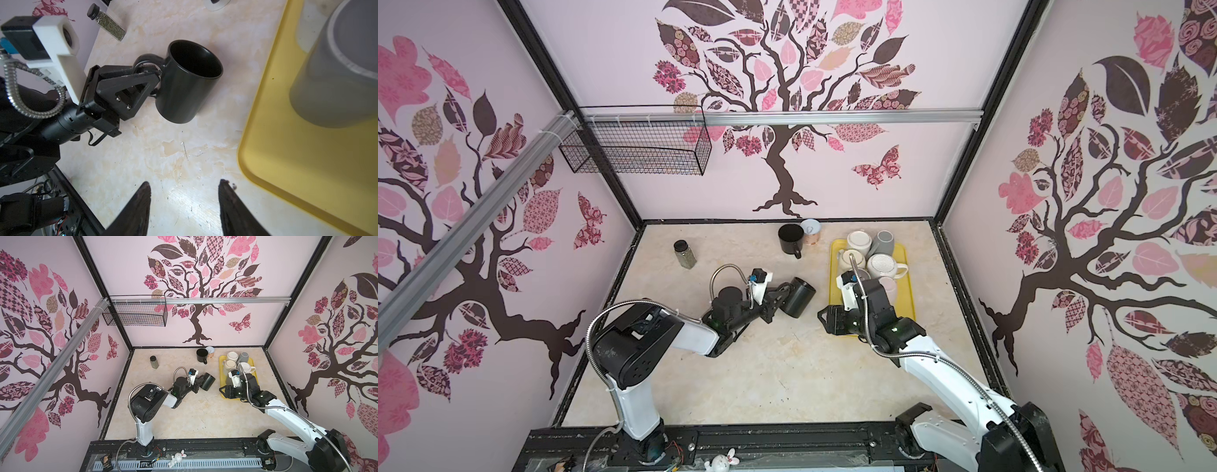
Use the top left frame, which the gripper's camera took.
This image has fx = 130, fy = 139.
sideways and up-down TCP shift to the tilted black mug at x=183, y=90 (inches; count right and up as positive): (+0.1, +1.3)
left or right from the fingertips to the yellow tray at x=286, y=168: right
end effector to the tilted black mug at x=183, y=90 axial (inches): 4.1
